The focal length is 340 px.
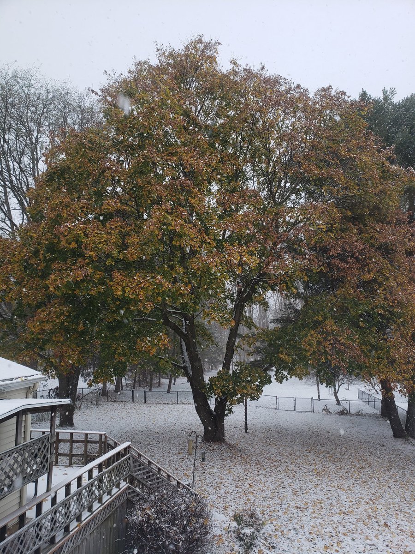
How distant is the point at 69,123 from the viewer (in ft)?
68.4

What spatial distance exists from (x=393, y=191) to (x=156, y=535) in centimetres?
1409

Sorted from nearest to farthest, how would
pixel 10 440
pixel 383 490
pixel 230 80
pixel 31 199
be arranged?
pixel 10 440, pixel 383 490, pixel 230 80, pixel 31 199

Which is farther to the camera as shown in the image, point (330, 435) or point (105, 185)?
point (330, 435)

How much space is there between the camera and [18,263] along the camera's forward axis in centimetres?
1175

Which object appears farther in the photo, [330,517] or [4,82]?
[4,82]

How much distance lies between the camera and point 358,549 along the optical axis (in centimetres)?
791

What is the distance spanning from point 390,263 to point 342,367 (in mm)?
4860

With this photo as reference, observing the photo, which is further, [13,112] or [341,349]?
[13,112]

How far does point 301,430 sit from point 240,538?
12447mm

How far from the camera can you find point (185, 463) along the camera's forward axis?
12641mm

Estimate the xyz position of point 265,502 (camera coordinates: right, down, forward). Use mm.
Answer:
(1731, 6685, 10008)

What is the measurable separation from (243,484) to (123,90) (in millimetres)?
15397

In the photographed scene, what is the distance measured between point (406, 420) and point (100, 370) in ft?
54.8

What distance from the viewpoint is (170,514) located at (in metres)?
7.41

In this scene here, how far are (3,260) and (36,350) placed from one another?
354 centimetres

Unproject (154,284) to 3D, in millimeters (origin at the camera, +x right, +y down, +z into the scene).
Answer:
(-1621, 219, 10352)

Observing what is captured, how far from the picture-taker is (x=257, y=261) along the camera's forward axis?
37.0 ft

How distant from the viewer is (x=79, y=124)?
2070cm

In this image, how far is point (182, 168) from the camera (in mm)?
12297

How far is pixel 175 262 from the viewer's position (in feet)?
38.0

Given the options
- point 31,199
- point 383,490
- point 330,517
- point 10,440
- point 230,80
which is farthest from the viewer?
point 31,199

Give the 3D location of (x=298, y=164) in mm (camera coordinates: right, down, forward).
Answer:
(3758, -4657, 13984)
